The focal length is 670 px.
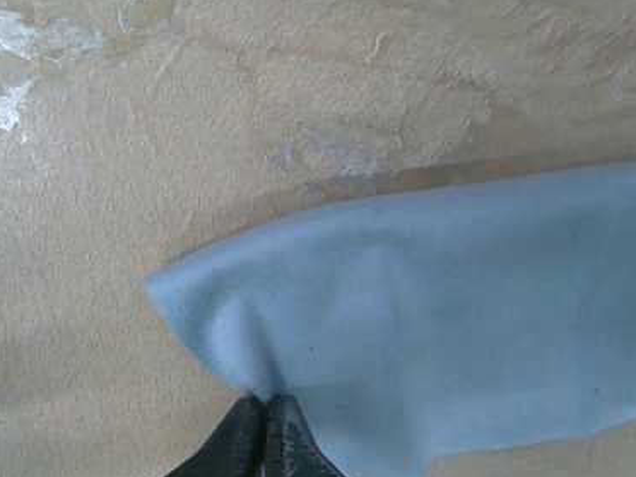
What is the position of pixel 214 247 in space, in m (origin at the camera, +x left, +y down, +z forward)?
(0.021, 0.002, 0.138)

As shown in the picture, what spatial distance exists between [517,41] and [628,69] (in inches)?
1.01

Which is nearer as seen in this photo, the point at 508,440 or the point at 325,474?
the point at 325,474

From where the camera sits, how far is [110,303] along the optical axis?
0.455 feet

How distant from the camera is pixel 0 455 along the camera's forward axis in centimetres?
14.2

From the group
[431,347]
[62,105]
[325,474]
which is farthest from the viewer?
[431,347]

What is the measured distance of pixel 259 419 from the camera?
0.124 metres

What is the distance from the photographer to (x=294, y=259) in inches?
5.41

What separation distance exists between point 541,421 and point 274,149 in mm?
91

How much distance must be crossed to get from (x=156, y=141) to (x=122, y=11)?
2.4 centimetres

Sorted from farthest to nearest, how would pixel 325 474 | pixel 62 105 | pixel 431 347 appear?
pixel 431 347
pixel 62 105
pixel 325 474

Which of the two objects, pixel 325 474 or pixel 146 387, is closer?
pixel 325 474

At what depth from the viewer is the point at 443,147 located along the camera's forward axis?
0.142m

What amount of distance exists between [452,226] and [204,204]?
5.2 centimetres

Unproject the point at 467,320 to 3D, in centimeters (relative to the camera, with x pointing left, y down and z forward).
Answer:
(-3.3, 1.8, 14.9)

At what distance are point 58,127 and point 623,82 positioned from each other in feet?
0.381

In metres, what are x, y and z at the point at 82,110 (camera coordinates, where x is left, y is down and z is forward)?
(0.045, -0.025, 0.130)

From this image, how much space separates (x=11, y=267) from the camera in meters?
0.134

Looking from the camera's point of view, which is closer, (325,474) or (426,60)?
(325,474)

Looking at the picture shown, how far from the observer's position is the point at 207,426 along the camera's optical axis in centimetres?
14.8

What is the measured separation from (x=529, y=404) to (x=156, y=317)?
0.089 meters

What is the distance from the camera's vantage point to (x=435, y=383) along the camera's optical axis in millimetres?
152

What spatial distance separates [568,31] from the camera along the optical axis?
14.0cm
